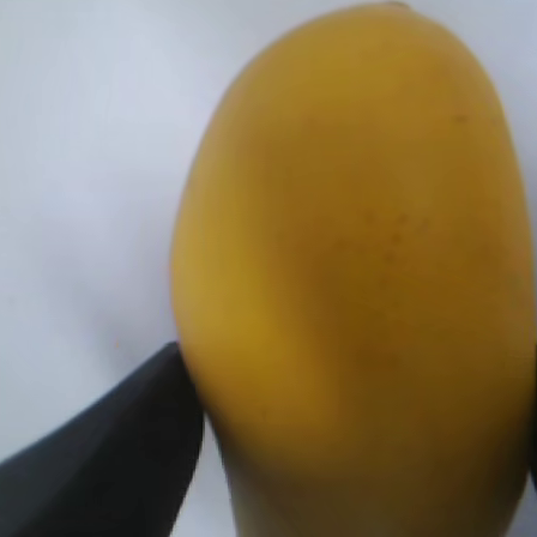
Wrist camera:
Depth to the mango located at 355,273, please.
0.081 meters from the camera.

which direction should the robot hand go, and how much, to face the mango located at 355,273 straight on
Correction is 0.002 meters to the left and 0.041 meters up.

